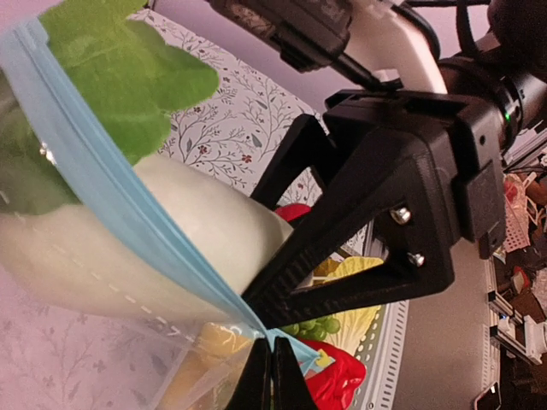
**how far away is the surface at x=88, y=400 from the camera in this shot
Answer in a sentence.**
I'd estimate 21.1 cm.

**Can you see whether the surface at x=410, y=209 or the surface at x=89, y=351 is farther from the camera? Answer in a sentence.**
The surface at x=89, y=351 sits farther back.

**The surface at x=163, y=33 is how far from the camera? Tell me briefly.**
Maybe 55.5 cm.

**Tell me the distance between the camera and the surface at x=278, y=313. Tell me briefly.**
Roughly 9.7 cm from the viewpoint.

**Checking: how far is the surface at x=420, y=216 from my camera right now? Answer in a sentence.**
It's about 7.9 cm away.

**how far away is the surface at x=297, y=54 from the camera in this shot
Tell me briefly.**
Depth: 9.1 cm.

